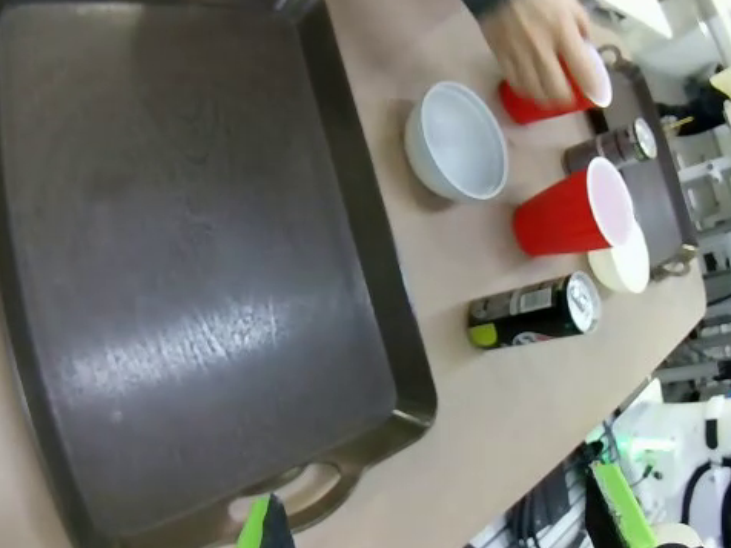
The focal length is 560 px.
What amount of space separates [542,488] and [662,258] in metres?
0.43

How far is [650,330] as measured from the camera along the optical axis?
2.620 ft

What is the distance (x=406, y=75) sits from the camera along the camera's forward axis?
0.55m

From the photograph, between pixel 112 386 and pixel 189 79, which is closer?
pixel 112 386

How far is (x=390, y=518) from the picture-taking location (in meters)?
0.44

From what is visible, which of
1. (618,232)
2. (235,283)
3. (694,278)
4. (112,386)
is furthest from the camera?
(694,278)

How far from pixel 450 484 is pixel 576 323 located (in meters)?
0.19

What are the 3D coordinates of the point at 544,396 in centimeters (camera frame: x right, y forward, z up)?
(20.2, 60.0, -14.0)

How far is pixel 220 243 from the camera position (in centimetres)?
38.7

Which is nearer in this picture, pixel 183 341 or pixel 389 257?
pixel 183 341

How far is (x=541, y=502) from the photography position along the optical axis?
791mm

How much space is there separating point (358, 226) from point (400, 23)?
0.26 metres

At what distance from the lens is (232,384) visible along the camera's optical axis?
0.37 m

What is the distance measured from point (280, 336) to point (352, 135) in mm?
175

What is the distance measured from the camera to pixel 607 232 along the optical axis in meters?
0.54

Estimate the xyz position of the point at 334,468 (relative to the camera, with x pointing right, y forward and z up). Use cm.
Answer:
(-2.5, 40.6, -14.8)

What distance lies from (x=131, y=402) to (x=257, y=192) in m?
0.18

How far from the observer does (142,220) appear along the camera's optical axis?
0.35 meters

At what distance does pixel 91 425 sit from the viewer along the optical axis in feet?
0.99

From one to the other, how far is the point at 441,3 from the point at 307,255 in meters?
0.39

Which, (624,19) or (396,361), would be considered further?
(624,19)

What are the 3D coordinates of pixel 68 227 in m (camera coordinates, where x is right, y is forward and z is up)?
(-0.187, 0.316, 0.029)

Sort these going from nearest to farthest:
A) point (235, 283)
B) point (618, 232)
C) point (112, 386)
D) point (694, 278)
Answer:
point (112, 386), point (235, 283), point (618, 232), point (694, 278)
